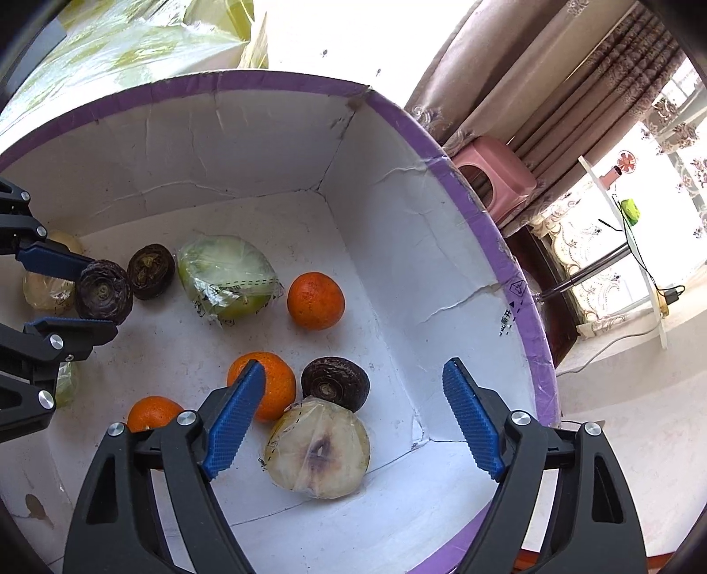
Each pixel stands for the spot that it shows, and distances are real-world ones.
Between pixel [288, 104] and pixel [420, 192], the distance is 0.10 m.
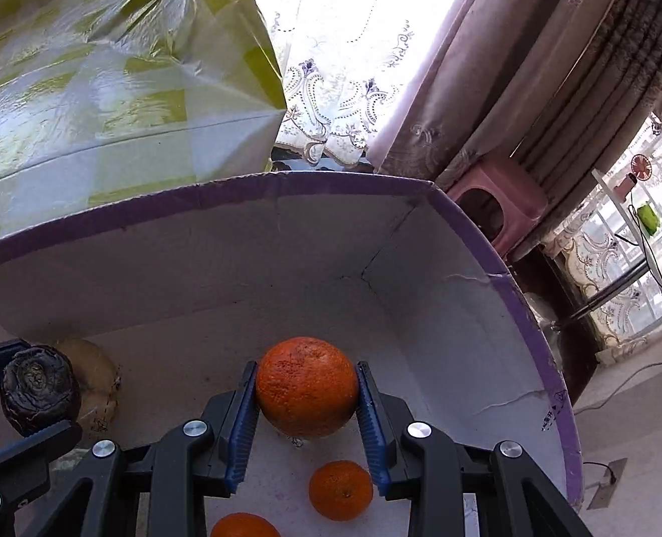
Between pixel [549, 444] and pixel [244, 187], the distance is 0.23 m.
